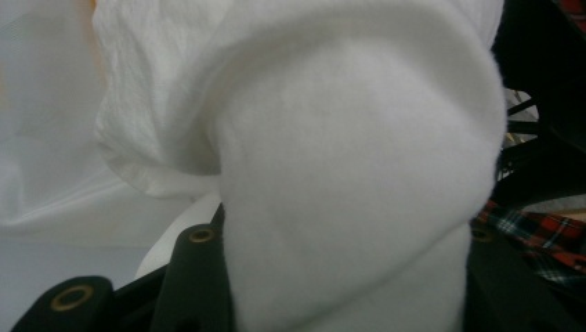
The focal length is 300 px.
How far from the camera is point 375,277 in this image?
0.056m

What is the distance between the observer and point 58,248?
8.39 inches

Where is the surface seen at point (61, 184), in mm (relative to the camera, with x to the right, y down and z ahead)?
(-175, 14, 225)

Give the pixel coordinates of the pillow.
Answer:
(360, 181)

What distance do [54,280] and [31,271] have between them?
0.016m

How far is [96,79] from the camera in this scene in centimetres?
25.5

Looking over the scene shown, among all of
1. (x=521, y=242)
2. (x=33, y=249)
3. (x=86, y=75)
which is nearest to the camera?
(x=33, y=249)

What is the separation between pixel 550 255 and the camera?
1.037 ft

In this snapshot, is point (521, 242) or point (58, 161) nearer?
point (58, 161)

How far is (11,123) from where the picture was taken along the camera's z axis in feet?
0.740

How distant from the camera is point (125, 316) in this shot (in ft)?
0.213

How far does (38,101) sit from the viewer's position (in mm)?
235

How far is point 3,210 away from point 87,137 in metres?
0.073

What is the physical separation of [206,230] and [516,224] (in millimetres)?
423

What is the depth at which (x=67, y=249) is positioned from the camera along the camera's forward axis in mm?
214

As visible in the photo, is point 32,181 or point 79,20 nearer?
point 32,181

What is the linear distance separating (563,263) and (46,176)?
0.476 meters

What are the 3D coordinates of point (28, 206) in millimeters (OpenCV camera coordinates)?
(-191, 29, 214)
